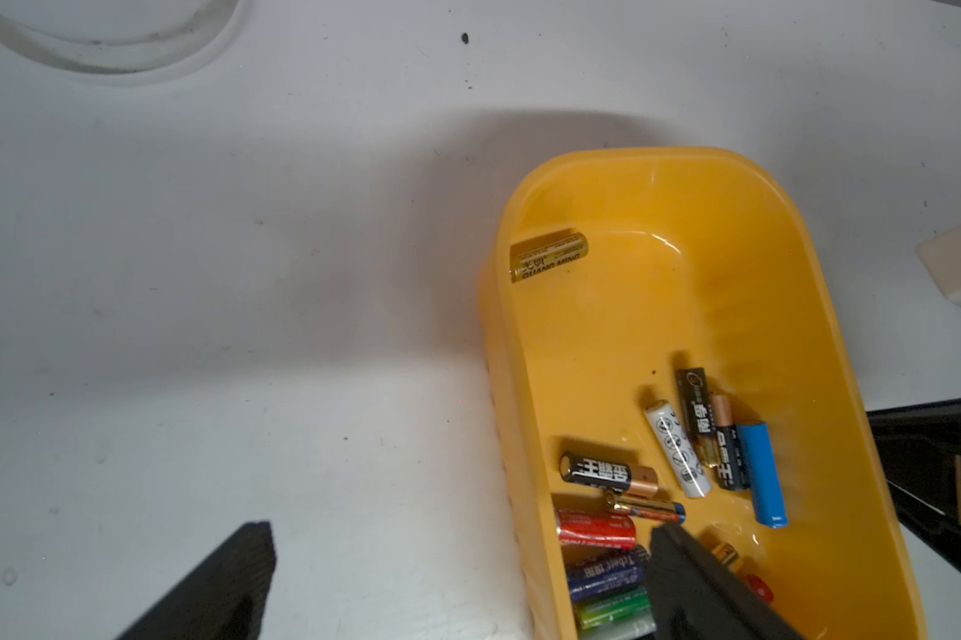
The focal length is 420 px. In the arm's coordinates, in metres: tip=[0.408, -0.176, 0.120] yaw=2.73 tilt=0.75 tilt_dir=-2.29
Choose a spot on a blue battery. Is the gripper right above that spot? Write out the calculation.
Blue battery: at (753, 431)
Going straight down, the gripper lands at: (401, 474)
Gap right in the picture: about 0.180 m
Gap up in the picture: about 0.017 m
Picture right, in the arm's axes = (cos(yaw), sin(yaw)) = (cos(2.73), sin(2.73)) = (-0.916, 0.400)
Picture up, in the arm's axes = (-sin(yaw), cos(yaw)) = (-0.400, -0.916)
Move = gap right * picture right + gap up * picture up = 0.180 * (-0.916, 0.400) + 0.017 * (-0.400, -0.916) = (-0.172, 0.056) m
Target = tip + move = (0.408, -0.176) + (-0.172, 0.056) = (0.236, -0.120) m
Distance to move = sqrt((-0.172)^2 + 0.056^2) = 0.181 m
Lined up (within 0.02 m)? 0.181 >= 0.02, so no
